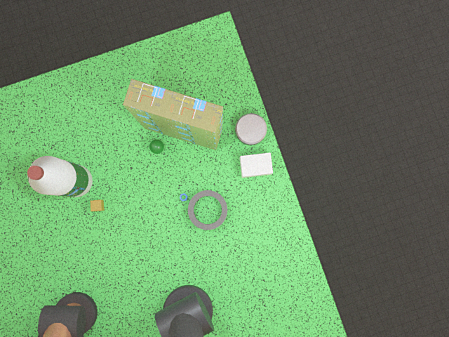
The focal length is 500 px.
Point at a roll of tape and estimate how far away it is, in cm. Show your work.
Position in the image: (193, 202)
Opposite edges: (207, 190), (207, 229)
Apparent size = 229 − 190 = 39 px
Actual size ≈ 10.5 cm
Distance = focal length × actual size / apparent size = 500 × 10.5 / 39 = 134.6 cm
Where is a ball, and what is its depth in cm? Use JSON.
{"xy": [156, 146], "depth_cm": 134.0}
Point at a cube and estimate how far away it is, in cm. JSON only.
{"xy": [97, 205], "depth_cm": 133.6}
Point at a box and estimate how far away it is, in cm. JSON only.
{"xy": [175, 114], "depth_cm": 106.3}
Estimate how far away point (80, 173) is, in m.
1.256
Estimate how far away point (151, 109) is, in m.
1.063
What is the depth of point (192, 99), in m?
1.066
